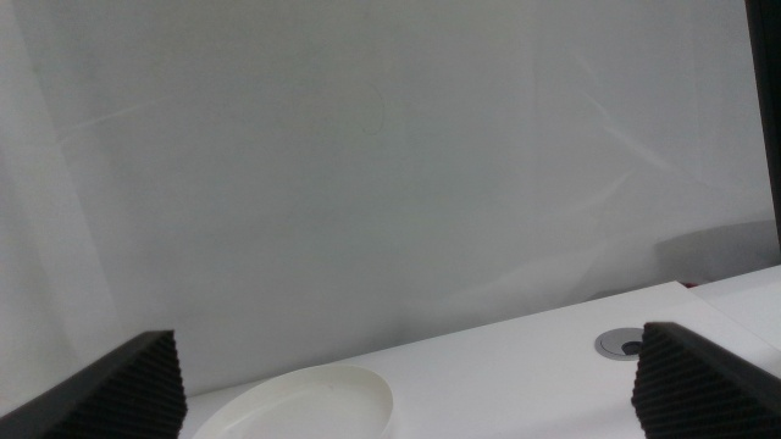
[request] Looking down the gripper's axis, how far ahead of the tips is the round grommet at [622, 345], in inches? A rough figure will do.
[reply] 13 in.
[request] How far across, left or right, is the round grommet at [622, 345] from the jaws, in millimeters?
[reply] Right by 206 mm.
